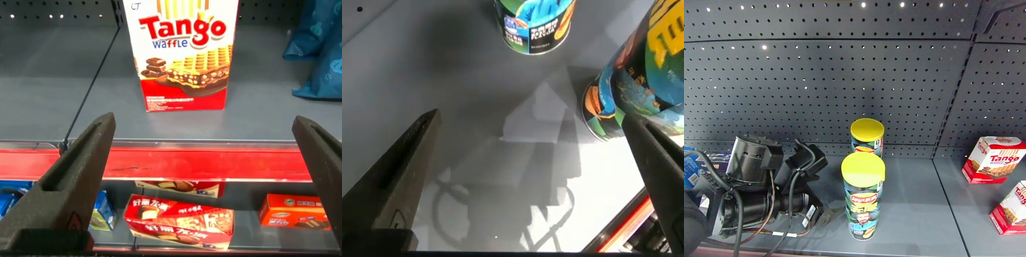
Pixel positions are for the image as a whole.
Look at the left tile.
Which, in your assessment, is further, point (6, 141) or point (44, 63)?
point (44, 63)

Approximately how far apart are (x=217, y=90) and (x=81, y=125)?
0.16 m

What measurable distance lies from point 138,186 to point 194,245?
21.3cm

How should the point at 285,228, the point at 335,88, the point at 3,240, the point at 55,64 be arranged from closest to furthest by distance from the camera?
the point at 3,240 < the point at 335,88 < the point at 55,64 < the point at 285,228

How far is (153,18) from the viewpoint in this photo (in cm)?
19.8

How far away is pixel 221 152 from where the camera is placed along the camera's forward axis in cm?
24.2

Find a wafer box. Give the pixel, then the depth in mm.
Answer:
[185, 53], 222 mm

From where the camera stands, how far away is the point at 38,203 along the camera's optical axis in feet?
0.23

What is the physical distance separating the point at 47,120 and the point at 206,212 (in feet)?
1.14

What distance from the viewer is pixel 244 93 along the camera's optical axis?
0.29 meters

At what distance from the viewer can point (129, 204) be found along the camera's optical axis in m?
0.52

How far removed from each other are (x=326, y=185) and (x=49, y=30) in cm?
49.0

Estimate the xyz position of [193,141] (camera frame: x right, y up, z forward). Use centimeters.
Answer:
(2.3, -1.5, 24.8)

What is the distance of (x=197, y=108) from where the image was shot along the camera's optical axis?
0.27 metres

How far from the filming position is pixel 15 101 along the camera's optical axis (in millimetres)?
311

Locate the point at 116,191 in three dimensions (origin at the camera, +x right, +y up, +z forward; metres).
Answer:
(-0.148, -0.172, 0.644)

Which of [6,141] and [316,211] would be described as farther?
[316,211]

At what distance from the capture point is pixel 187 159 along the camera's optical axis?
249 mm
